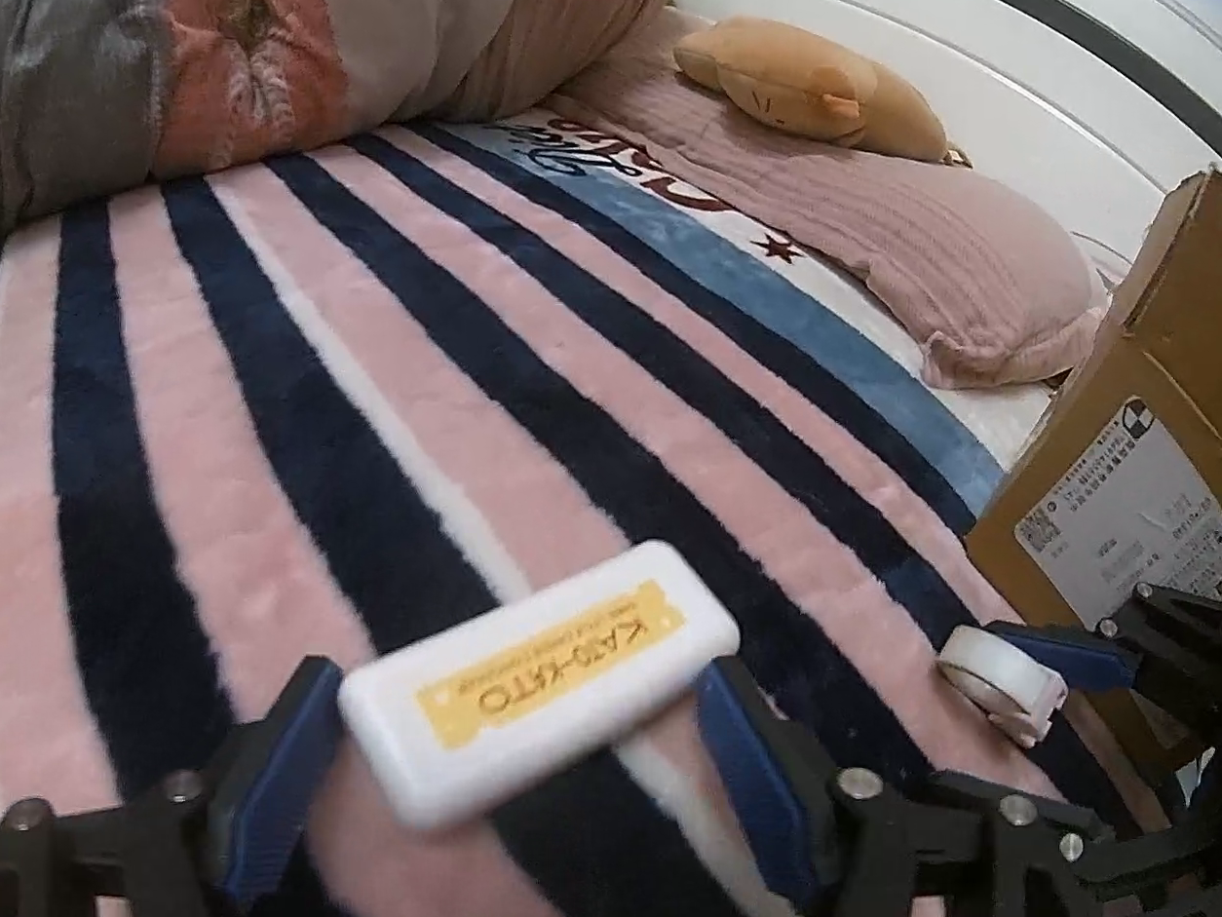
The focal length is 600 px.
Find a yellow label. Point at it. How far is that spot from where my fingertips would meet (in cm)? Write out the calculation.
Where the fingertips would meet: pixel (521, 662), depth ≈ 13.1 cm
Yellow label: pixel (540, 684), depth ≈ 11.1 cm
Forward = object depth − fingertip depth = 11.1 − 13.1 = -2.0 cm
Right of the fingertips ≈ 0.4 cm
Down from the fingertips ≈ -0.1 cm
Distance = √(forward² + right² + down²) = √((-2.0)² + 0.4² + (-0.1)²) = 2.0 cm
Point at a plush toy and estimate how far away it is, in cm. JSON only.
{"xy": [817, 86], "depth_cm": 30.6}
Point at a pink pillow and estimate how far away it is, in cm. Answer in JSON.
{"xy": [914, 236], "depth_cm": 28.9}
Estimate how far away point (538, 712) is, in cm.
10.8
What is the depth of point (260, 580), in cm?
13.1
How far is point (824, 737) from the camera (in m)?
0.129
